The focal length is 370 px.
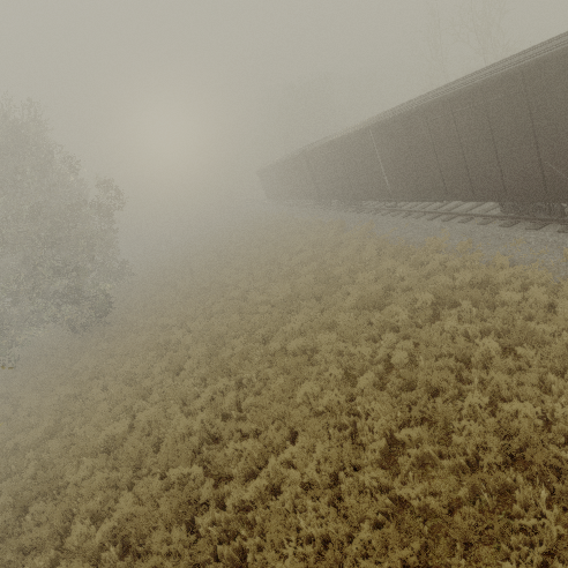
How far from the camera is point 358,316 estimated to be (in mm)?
12350

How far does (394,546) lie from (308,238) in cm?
2012

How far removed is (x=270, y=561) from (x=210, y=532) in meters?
1.45

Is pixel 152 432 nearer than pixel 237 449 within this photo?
No

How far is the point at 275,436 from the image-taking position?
8410mm

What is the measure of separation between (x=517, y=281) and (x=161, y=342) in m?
14.3

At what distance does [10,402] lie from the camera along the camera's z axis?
60.2 feet

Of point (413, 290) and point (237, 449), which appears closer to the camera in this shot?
point (237, 449)

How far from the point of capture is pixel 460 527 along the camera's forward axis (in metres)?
5.59

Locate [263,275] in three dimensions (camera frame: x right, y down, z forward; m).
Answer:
(-1.15, -0.49, 20.18)

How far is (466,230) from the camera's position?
566 inches

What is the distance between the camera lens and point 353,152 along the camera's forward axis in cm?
1941

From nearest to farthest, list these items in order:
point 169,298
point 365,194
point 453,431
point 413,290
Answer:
1. point 453,431
2. point 413,290
3. point 365,194
4. point 169,298

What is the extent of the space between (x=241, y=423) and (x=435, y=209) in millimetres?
13731

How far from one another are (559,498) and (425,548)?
204cm

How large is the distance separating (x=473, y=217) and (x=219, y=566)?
46.4ft

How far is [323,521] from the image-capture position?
6.36 meters

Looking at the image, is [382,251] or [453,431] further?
[382,251]

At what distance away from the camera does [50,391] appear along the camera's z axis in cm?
1744

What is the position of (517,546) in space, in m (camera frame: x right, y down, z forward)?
(3.07, 3.47, 5.19)

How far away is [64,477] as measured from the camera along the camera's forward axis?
33.9ft

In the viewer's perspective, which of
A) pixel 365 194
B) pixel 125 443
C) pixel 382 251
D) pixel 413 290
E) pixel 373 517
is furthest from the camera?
pixel 365 194
